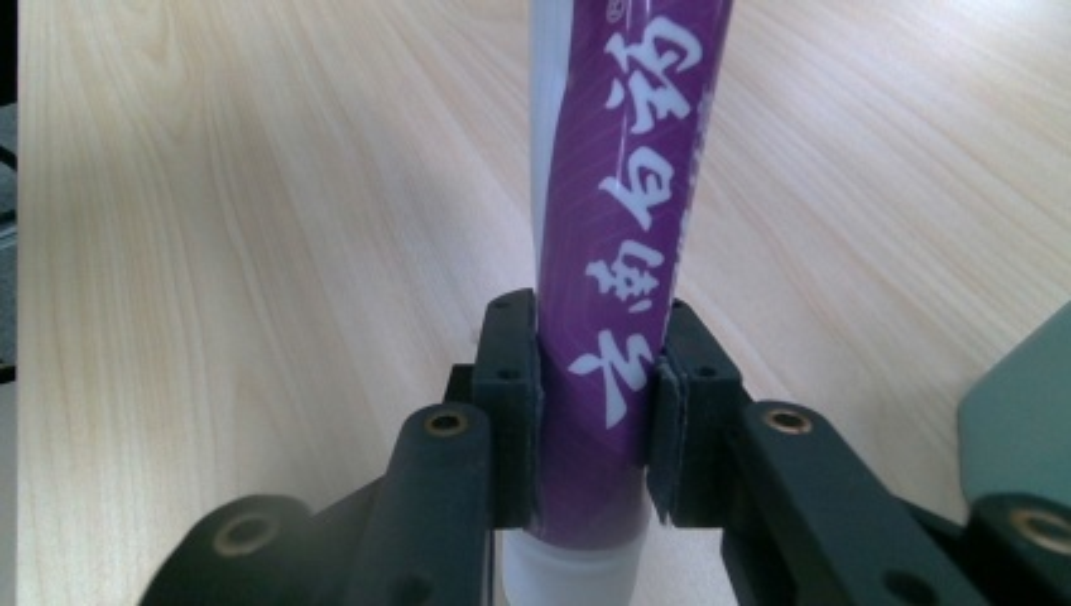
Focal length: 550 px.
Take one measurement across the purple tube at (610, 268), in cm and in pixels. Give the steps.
True span ~ 2.0 cm
Opposite edges: (540, 257), (672, 278)
Span in the image = sqrt((672 - 540)**2 + (278 - 257)**2) = 134 px
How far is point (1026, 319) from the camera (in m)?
0.19
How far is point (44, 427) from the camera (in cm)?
18.2
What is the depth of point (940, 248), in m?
0.21
